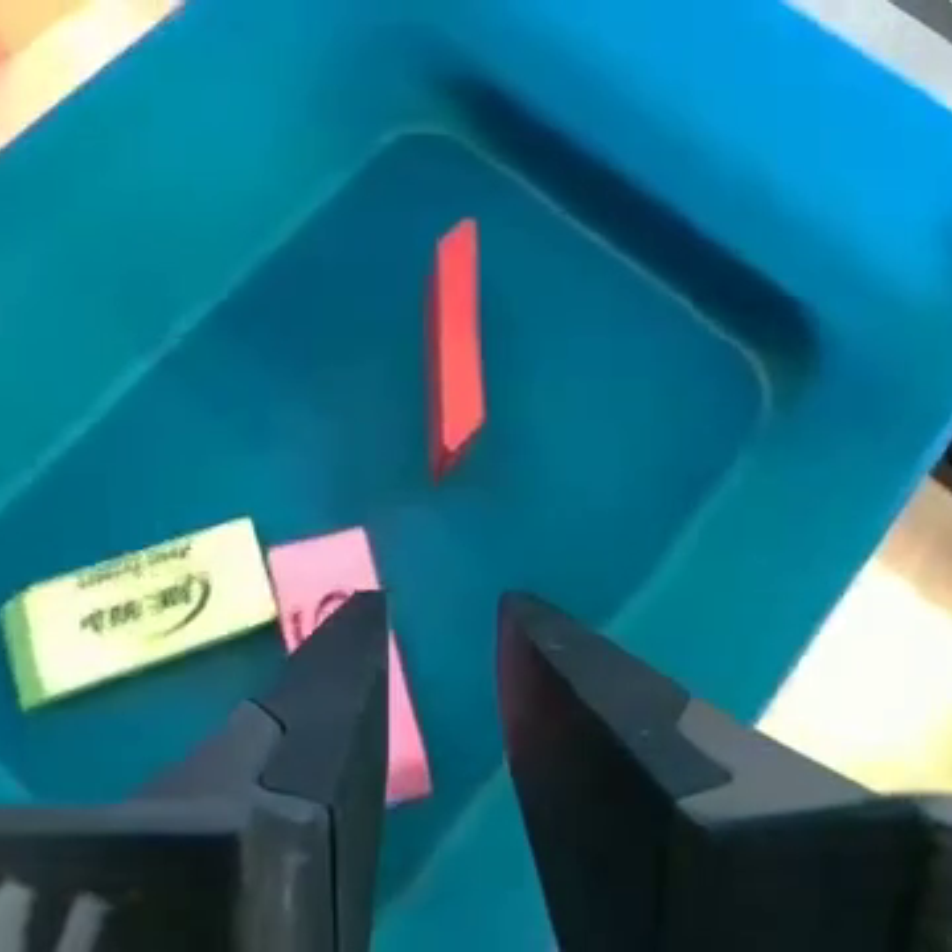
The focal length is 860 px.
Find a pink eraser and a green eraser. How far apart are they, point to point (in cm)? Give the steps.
Pink eraser: pixel (323, 569), depth ≈ 16.3 cm
Green eraser: pixel (136, 614), depth ≈ 15.8 cm
Gap in the image plane ≈ 3.5 cm
Depth gap = 16.3 - 15.8 = 0.5 cm
Total distance = √(gap in the image plane² + depth gap²) = √(3.5² + 0.5²) = 3.5 cm
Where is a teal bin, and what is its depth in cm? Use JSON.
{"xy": [831, 239], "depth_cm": 15.6}
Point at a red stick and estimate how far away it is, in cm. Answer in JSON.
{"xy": [453, 345], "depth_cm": 16.3}
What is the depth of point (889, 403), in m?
0.140
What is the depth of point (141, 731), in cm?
15.9
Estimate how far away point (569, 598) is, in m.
0.172
